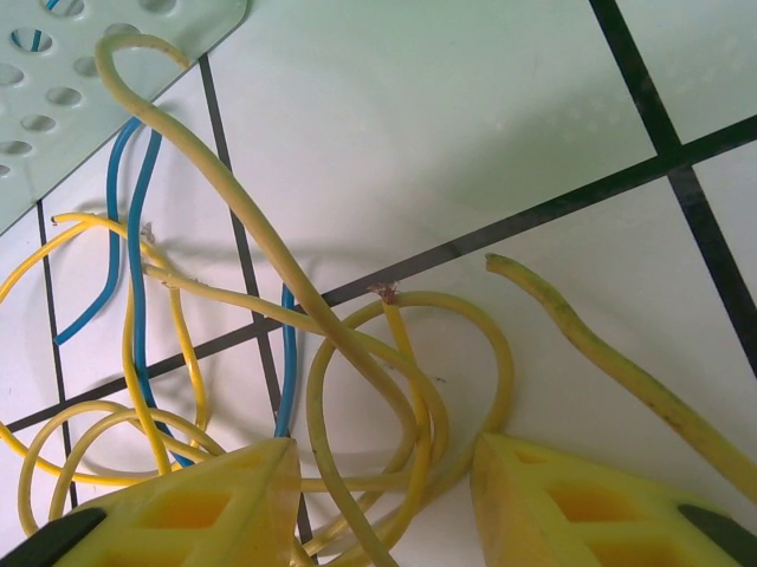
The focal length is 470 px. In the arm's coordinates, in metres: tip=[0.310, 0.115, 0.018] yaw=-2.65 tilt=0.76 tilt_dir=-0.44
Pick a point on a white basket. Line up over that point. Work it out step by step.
White basket: at (59, 112)
Where the gripper would land: (405, 453)
Gap right in the image ≈ -0.102 m
Gap up in the image ≈ 0.095 m
Image right, in the arm's axes = (cos(yaw), sin(yaw)) = (cos(-2.65), sin(-2.65)) = (-0.882, -0.472)
Image up, in the arm's axes = (-sin(yaw), cos(yaw)) = (0.472, -0.882)
Move = gap right × image right + gap up × image up = -0.102 × (-0.882, -0.472) + 0.095 × (0.472, -0.882) = (0.135, -0.036) m
Target = tip + move = (0.310, 0.115) + (0.135, -0.036) = (0.445, 0.079) m
Length of the move = √(0.135² + (-0.036)²) = 0.140 m
Lined up already (within 0.02 m)? 0.140 ≥ 0.02, so no
